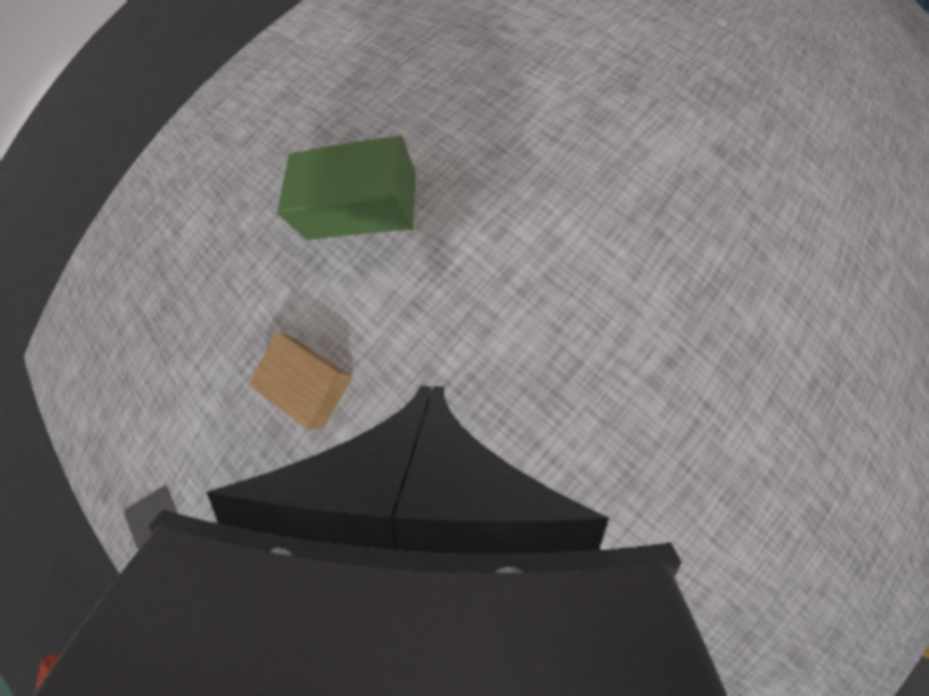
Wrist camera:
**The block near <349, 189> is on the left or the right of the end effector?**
left

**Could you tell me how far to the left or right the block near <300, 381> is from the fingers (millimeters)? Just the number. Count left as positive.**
61

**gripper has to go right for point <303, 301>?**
No

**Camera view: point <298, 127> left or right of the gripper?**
left

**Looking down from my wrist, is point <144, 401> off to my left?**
Yes

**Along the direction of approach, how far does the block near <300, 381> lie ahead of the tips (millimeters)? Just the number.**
37

